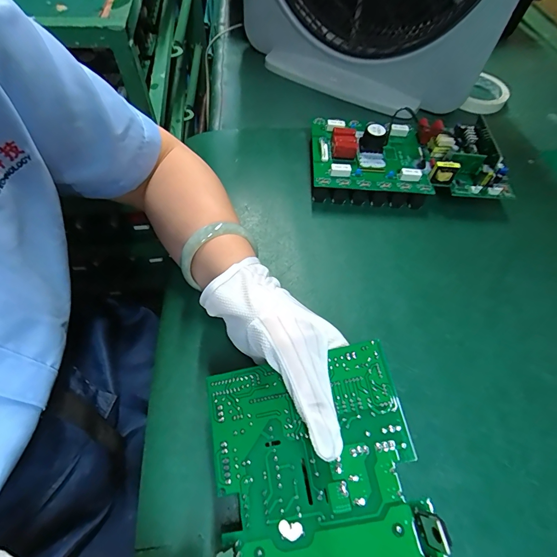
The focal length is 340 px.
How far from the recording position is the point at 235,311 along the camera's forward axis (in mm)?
238

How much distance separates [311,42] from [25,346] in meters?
0.529

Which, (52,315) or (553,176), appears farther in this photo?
(553,176)

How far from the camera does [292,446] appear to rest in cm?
21.8

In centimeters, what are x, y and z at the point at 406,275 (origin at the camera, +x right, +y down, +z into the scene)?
(13.2, -0.3, 34.9)

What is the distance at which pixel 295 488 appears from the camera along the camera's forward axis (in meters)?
0.209

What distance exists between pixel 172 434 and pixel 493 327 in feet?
1.016

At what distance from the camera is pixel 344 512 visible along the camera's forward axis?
0.200 metres

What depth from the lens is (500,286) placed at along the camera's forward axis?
0.349m

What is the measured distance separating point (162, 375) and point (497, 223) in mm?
408

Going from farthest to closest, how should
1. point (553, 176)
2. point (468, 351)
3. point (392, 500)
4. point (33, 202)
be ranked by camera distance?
point (553, 176)
point (468, 351)
point (33, 202)
point (392, 500)

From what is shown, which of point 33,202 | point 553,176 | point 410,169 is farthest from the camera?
point 553,176

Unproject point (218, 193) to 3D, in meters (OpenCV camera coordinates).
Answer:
(-0.057, -0.080, 0.318)

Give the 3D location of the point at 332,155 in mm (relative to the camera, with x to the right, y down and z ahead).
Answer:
(64, -145, 395)

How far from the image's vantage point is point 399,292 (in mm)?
341

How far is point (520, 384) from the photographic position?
0.301 meters

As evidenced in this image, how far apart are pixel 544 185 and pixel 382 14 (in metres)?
0.327

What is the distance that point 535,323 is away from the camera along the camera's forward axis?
0.333m

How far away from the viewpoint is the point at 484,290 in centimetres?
34.5

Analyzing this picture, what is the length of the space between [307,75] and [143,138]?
1.092 feet

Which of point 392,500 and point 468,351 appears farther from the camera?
point 468,351

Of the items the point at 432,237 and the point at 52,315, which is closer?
the point at 52,315

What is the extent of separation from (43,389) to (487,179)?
473 mm
